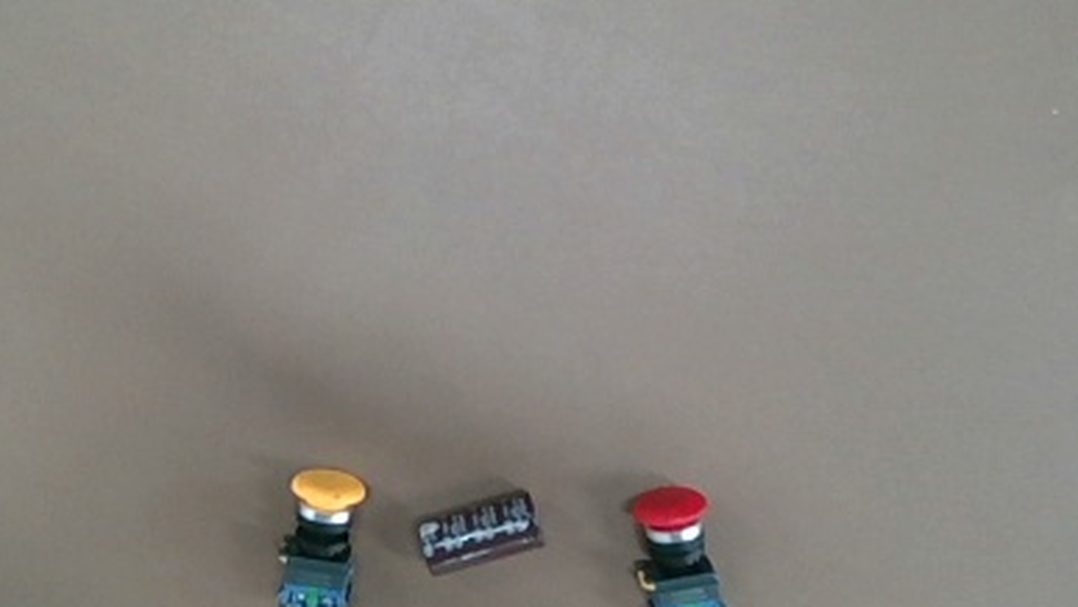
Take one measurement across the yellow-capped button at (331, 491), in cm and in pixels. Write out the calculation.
Real span: about 3.7 cm
Opposite edges: (293, 491), (366, 491)
Span in the image = 366 - 293 = 73 px
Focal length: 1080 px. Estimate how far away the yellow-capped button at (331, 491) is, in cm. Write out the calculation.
Depth = focal length * real span / span in the image = 1080 * 3.7 / 73 = 54.7 cm
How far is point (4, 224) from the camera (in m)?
0.58
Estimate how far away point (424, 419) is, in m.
0.58
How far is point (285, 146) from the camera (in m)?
0.57
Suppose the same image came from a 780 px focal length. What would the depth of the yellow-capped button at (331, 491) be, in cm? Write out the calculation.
Depth = focal length * real span / span in the image = 780 * 3.7 / 73 = 39.5 cm
